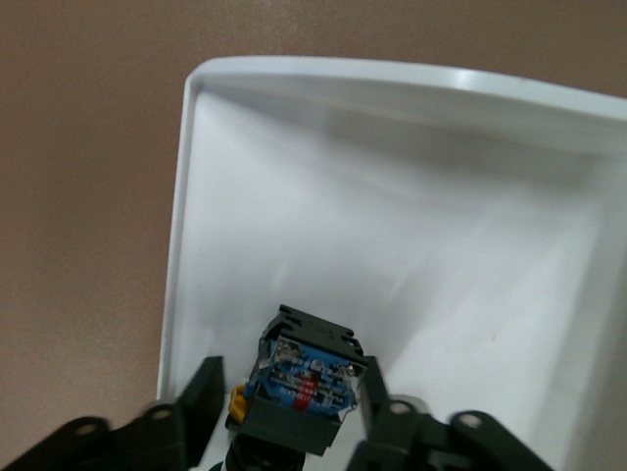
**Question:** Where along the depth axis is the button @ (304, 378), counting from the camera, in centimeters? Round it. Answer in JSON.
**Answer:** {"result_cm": 13}

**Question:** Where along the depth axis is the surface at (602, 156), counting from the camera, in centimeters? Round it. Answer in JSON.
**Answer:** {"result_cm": 16}

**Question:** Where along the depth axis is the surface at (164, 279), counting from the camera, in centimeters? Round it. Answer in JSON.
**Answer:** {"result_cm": 22}

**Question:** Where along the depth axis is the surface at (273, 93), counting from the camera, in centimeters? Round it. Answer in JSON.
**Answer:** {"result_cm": 15}

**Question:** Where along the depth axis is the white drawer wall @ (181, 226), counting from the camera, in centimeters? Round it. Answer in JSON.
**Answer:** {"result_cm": 17}

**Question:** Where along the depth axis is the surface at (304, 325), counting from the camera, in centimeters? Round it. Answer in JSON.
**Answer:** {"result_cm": 15}

